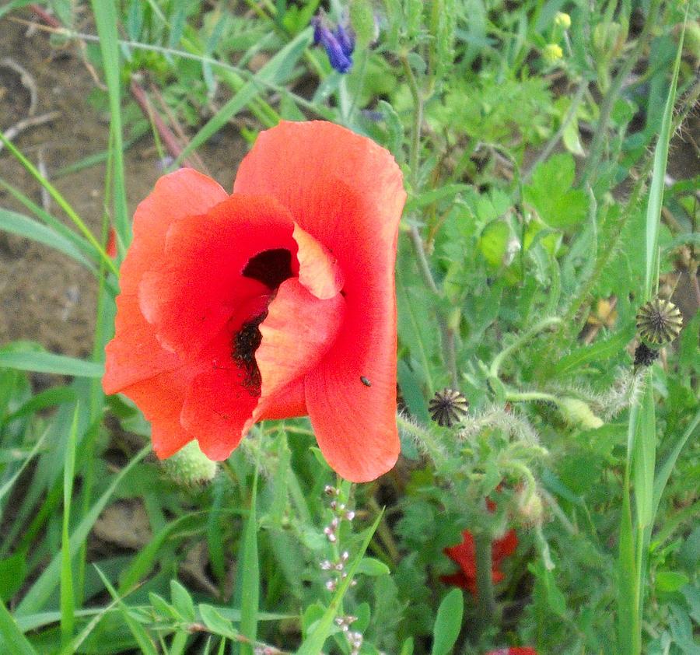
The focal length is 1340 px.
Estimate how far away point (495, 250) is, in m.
0.326
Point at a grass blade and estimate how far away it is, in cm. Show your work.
Pixel: (658, 182)
Edges: (646, 299), (688, 5)
Apparent span = √((688 - 646)² + (299 - 5)²) = 297 px
True span ≈ 6.1 cm
Distance = focal length · true span / apparent span = 1340 · 6.1 / 297 = 27.5 cm
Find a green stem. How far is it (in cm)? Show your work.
Pixel: (484, 580)
Edges: (482, 532), (484, 631)
Apparent span = √((484 - 482)² + (631 - 532)²) = 99 px
True span ≈ 2.5 cm
Distance = focal length · true span / apparent span = 1340 · 2.5 / 99 = 33.8 cm
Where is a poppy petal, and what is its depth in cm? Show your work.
Pixel: (365, 267)
Edges: (318, 121), (374, 476)
Apparent span = √((374 - 318)² + (476 - 121)²) = 359 px
True span ≈ 6.9 cm
Distance = focal length · true span / apparent span = 1340 · 6.9 / 359 = 25.8 cm
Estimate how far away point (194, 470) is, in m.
0.315
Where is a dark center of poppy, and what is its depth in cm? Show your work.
Pixel: (248, 352)
Edges: (250, 319), (250, 394)
Apparent span = 394 - 319 = 75 px
True span ≈ 1.6 cm
Distance = focal length · true span / apparent span = 1340 · 1.6 / 75 = 28.6 cm
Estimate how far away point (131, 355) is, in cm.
27.7
